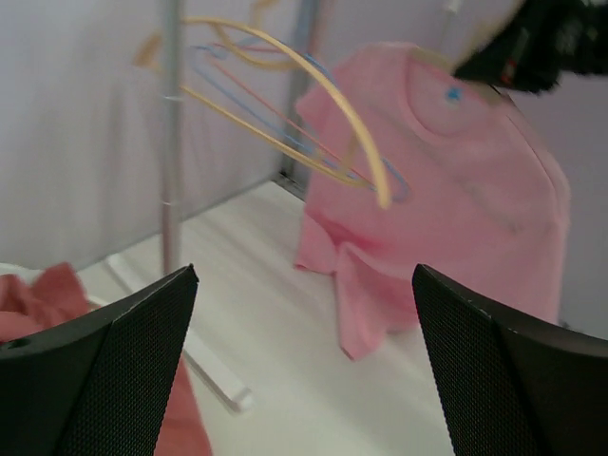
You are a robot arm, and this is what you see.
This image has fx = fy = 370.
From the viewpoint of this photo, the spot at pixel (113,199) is sixty-six centimetres away.
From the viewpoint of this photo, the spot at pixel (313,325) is sixty-six centimetres away.
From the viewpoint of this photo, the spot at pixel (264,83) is eighty-two centimetres away.
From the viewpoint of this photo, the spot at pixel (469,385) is ten centimetres away.
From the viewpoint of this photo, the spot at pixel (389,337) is sixty-six centimetres away.
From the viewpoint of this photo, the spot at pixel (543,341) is eight centimetres away.
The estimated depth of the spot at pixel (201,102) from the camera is seventy-one centimetres.
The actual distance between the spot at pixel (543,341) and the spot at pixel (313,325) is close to sixty centimetres.
